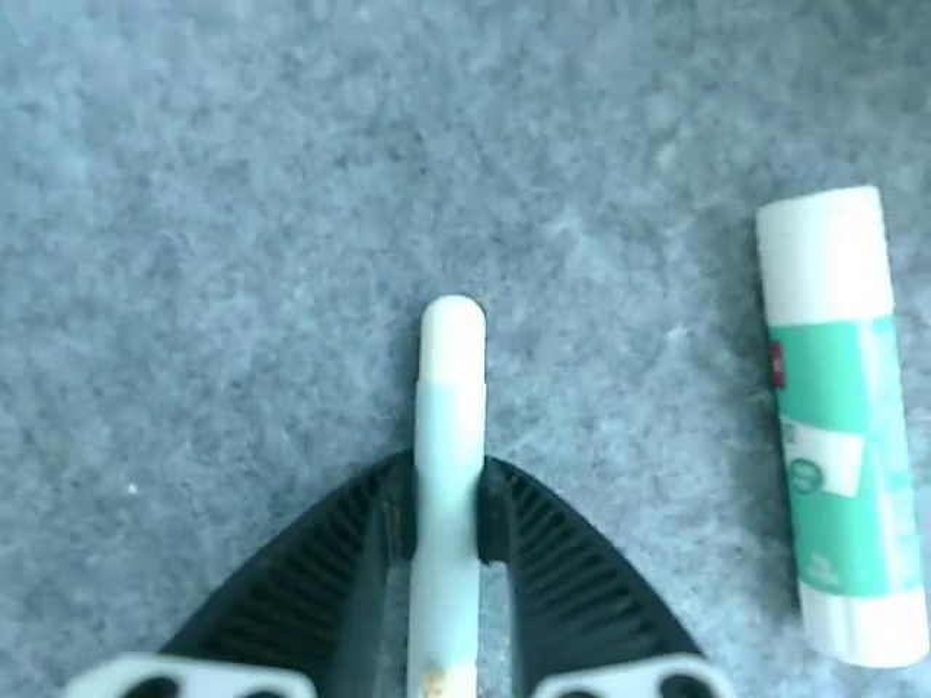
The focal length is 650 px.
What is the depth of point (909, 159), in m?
0.13
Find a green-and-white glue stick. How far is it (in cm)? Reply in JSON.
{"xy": [831, 435], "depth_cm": 11.1}
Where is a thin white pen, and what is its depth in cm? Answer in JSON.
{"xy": [450, 380], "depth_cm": 10.8}
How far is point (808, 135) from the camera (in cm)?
12.6
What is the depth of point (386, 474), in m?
0.11
